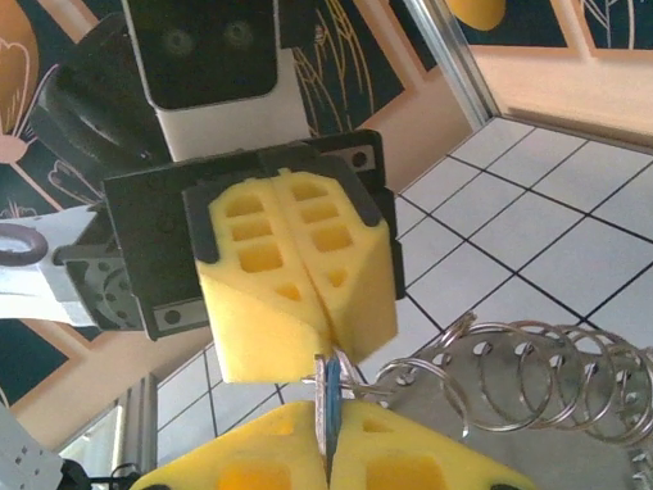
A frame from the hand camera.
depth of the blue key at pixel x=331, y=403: 8.3 cm
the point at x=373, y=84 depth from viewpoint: 80.0 cm
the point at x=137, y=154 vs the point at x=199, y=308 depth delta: 3.2 cm
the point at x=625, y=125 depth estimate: 60.0 cm
